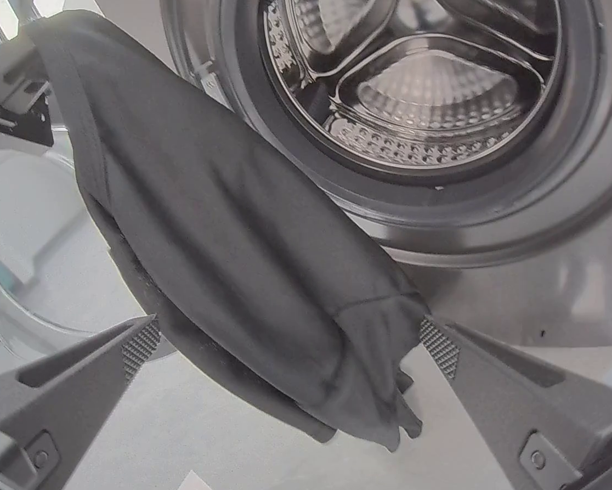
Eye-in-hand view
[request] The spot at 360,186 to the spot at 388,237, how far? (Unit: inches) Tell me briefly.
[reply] I'd say 2.9 inches.
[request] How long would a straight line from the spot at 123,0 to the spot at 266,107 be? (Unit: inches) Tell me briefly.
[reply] ~8.7 inches
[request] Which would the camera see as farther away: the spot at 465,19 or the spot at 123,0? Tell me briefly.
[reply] The spot at 465,19, by depth.
